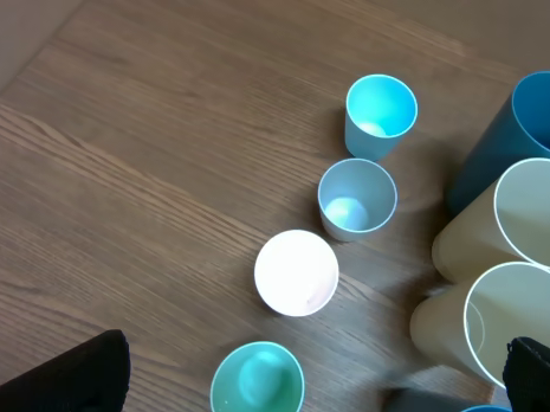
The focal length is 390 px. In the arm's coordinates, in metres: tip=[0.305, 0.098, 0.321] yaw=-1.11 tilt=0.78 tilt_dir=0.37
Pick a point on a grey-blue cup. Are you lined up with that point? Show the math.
Grey-blue cup: pixel (357, 194)
Where the gripper would land if lowered straight down: (291, 343)
Gap right in the picture: about 0.069 m
Gap up in the picture: about 0.162 m
Picture right, in the arm's axes = (cos(yaw), sin(yaw)) = (cos(-1.11), sin(-1.11)) = (0.445, -0.896)
Picture up, in the arm's axes = (-sin(yaw), cos(yaw)) = (0.896, 0.445)
Move = gap right * picture right + gap up * picture up = 0.069 * (0.445, -0.896) + 0.162 * (0.896, 0.445) = (0.176, 0.010) m
Goal = tip + move = (0.305, 0.098) + (0.176, 0.010) = (0.481, 0.108) m
Distance to move = sqrt(0.176^2 + 0.010^2) = 0.176 m
Lined up (within 0.02 m)? 0.176 >= 0.02, so no
